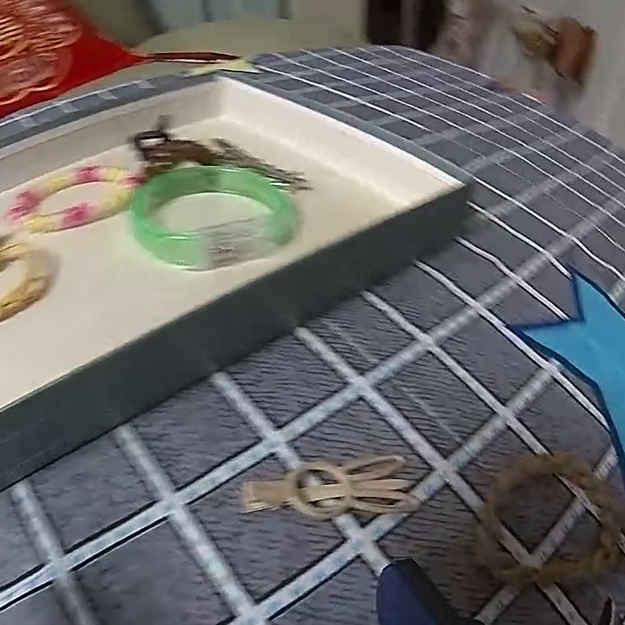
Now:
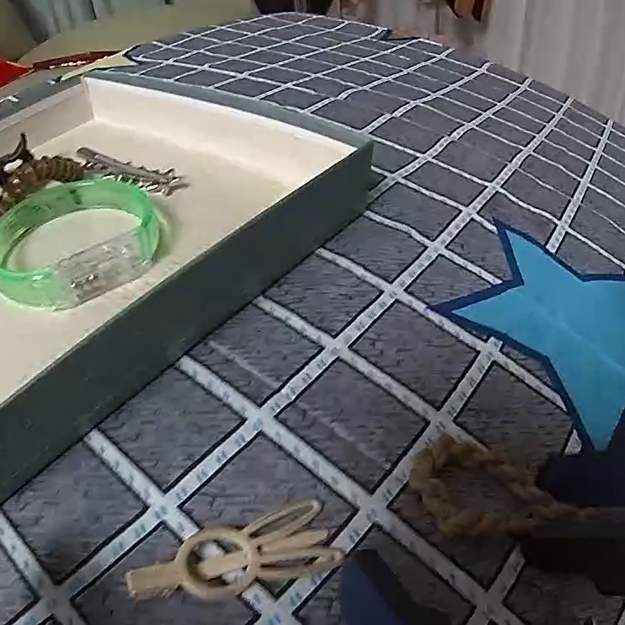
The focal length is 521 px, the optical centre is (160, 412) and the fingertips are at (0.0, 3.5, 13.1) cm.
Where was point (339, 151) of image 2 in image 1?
[443, 182]
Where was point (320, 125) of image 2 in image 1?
[427, 156]
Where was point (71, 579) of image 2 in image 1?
[189, 487]
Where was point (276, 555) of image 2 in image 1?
[367, 491]
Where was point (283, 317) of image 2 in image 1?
[384, 310]
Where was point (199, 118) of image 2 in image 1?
[321, 131]
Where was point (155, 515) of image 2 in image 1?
[267, 447]
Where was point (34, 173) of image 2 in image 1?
[174, 152]
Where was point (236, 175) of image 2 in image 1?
[352, 187]
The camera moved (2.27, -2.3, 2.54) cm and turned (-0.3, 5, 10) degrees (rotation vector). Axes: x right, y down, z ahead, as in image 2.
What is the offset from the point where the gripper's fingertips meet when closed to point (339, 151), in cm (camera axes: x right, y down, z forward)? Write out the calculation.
Same point in image 1: (443, 182)
Lens distortion: too large to triangulate
Estimated depth ≈ 19.7 cm
Right of the camera ≈ 7.8 cm
Down from the camera ≈ -11.4 cm
Offset = (right, down, depth) - fingertips = (7.8, -11.4, 19.7) - (0.0, 3.5, 13.1) = (7.8, -14.9, 6.6) cm
Is that point where the fingertips would close? no
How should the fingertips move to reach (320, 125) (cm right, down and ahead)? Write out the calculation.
Same point in image 1: (427, 156)
Lens distortion: too large to triangulate
Estimated depth ≈ 19.7 cm
Right of the camera ≈ 7.1 cm
Down from the camera ≈ -12.7 cm
Offset = (right, down, depth) - fingertips = (7.1, -12.7, 19.7) - (0.0, 3.5, 13.1) = (7.1, -16.2, 6.6) cm
Is that point where the fingertips would close? no
